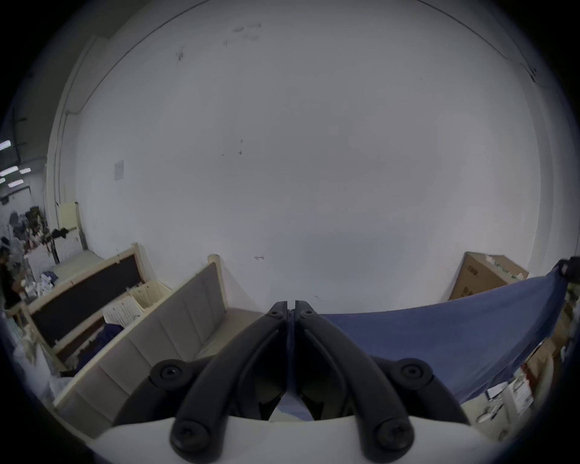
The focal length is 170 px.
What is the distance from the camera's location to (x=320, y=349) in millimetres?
65

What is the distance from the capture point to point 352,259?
82.7 cm

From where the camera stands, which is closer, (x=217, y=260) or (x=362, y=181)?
(x=362, y=181)

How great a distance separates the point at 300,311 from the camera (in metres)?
0.09

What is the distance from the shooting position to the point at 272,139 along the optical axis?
0.73 m

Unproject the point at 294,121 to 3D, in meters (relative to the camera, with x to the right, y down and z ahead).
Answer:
(0.021, -0.514, 0.689)

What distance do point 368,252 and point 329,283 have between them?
262 millimetres

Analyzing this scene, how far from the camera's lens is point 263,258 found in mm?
906

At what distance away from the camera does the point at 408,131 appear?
1.963 ft

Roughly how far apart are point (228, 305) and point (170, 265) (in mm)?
540

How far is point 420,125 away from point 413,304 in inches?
39.84

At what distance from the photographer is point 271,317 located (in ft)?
0.29

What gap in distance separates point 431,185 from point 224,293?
1337 mm

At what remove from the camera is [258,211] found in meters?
0.84

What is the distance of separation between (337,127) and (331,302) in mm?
912

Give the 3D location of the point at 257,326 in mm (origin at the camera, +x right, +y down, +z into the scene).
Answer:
(-17, 49, 80)

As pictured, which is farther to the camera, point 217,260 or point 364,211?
point 217,260

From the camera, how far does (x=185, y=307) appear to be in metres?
0.63

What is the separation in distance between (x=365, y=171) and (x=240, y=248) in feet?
2.45

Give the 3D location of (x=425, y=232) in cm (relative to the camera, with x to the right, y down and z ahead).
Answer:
(70.0, 0.0, 71.6)

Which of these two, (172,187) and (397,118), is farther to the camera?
(172,187)
